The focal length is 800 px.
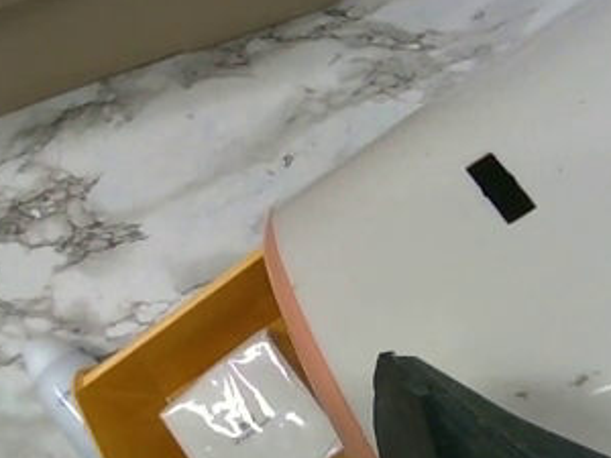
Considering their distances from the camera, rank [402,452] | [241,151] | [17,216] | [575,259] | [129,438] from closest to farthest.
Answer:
[402,452] → [575,259] → [129,438] → [241,151] → [17,216]

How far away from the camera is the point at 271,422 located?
0.30 meters

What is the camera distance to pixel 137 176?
0.52m

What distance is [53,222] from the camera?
0.53 metres

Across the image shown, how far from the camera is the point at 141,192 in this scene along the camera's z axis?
511mm

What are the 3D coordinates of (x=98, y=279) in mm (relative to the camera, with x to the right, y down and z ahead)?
(-135, 33, 509)

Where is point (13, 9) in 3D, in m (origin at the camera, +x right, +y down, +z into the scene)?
(-0.153, -0.116, 0.406)

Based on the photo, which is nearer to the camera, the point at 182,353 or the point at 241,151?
the point at 182,353

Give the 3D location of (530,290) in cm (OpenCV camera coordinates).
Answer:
(4.8, 1.4, 18.2)

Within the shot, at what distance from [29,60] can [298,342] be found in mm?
344

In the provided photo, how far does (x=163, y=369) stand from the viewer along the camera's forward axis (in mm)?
319

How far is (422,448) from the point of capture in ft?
0.41

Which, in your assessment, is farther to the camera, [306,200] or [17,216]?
[17,216]

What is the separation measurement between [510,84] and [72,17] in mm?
292

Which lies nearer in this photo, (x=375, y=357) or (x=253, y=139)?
(x=375, y=357)

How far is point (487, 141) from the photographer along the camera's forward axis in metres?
0.21

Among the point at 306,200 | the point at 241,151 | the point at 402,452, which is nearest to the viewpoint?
the point at 402,452

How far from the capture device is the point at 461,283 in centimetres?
18.8

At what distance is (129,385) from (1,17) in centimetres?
22.2

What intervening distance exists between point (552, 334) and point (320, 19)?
352mm

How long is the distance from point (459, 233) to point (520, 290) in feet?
0.07

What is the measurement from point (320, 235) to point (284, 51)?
0.30 meters

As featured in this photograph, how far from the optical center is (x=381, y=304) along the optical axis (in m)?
0.19
